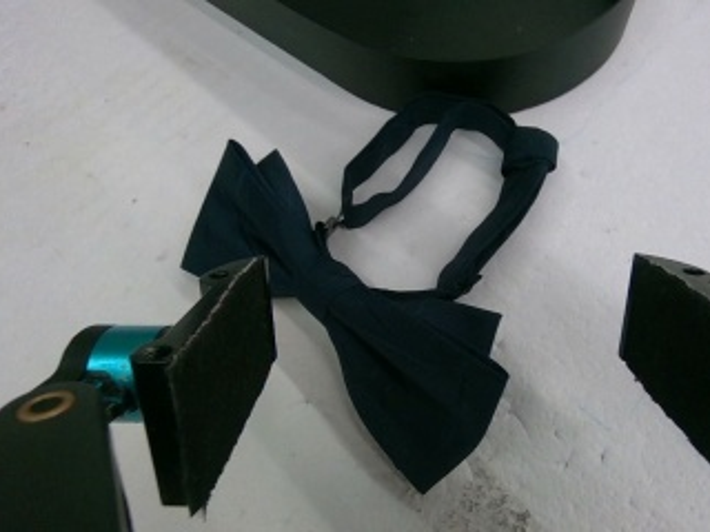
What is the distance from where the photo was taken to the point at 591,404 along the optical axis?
0.451 feet

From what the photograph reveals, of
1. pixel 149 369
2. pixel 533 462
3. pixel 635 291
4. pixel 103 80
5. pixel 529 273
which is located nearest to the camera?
pixel 149 369

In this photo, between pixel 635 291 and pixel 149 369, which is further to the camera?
pixel 635 291

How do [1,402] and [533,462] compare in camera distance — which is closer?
[533,462]

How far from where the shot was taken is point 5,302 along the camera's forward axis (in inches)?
7.46

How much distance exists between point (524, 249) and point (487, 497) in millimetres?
81

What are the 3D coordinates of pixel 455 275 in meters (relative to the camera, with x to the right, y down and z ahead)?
(0.032, 0.003, 0.148)

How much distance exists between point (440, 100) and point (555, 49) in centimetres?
4.5

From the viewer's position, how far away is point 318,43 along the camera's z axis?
0.202m

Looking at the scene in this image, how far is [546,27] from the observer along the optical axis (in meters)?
0.210

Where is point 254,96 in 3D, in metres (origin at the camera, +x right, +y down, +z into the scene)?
(-0.045, -0.076, 0.220)

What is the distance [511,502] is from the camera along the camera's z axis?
0.129m

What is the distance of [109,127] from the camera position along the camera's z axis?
0.739 ft

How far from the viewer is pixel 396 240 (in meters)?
0.174

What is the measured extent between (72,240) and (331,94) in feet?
0.397

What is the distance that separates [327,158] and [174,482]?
14.7 cm

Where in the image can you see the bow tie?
(371, 333)

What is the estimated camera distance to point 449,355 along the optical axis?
0.115 meters
